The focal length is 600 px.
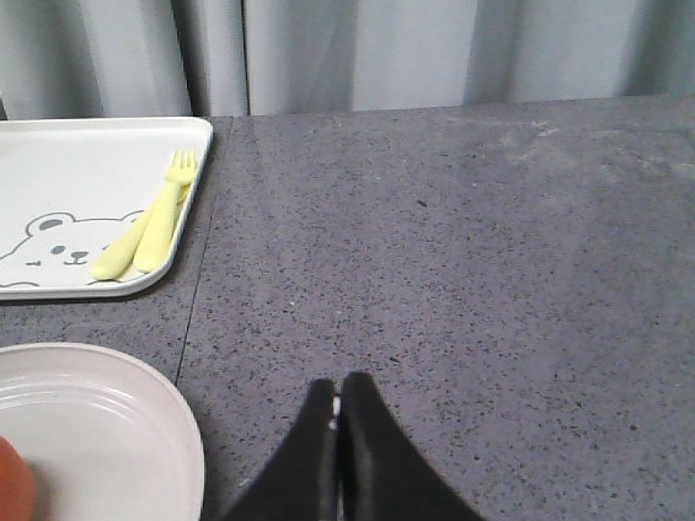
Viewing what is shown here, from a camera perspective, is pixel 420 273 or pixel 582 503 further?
pixel 420 273

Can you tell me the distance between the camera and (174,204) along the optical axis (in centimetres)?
46.8

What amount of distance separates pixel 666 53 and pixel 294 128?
414 mm

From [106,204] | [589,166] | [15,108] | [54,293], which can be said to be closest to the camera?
[54,293]

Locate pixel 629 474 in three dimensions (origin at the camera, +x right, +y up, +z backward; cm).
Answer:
(13.4, -10.2, -29.3)

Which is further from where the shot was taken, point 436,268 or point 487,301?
point 436,268

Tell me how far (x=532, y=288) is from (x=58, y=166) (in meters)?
0.418

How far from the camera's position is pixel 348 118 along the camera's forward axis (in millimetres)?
630

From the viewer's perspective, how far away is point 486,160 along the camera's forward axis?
553mm

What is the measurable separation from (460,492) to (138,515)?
5.85 inches

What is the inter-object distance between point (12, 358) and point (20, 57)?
1.296ft

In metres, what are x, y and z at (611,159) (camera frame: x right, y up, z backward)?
(0.237, 0.091, -0.552)

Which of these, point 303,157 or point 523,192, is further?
point 303,157

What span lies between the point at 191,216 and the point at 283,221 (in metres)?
0.074

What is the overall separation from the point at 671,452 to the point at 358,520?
28.3 cm

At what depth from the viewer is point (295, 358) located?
35.6 cm

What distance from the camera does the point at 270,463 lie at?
0.273 ft

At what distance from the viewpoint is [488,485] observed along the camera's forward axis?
289mm

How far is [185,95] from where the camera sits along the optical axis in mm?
635

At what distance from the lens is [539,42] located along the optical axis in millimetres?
645

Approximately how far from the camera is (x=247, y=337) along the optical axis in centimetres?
37.0

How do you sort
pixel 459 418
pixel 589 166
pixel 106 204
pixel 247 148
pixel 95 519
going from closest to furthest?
1. pixel 95 519
2. pixel 459 418
3. pixel 106 204
4. pixel 589 166
5. pixel 247 148

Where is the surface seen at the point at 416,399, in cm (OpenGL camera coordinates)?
(3.7, -7.6, -33.0)
